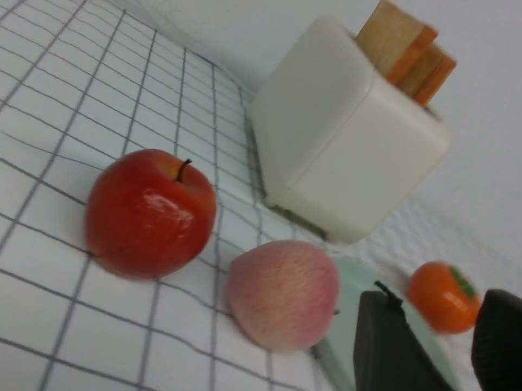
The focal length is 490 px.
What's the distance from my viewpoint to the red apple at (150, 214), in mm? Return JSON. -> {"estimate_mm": 269}
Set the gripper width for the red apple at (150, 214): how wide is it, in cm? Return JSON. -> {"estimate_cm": 7.4}
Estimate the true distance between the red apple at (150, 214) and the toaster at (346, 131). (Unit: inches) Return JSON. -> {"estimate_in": 9.3}
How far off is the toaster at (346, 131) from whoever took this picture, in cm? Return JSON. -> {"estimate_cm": 44.4}
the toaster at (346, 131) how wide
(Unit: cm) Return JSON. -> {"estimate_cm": 16.0}
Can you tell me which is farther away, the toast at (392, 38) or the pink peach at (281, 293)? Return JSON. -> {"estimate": "toast"}
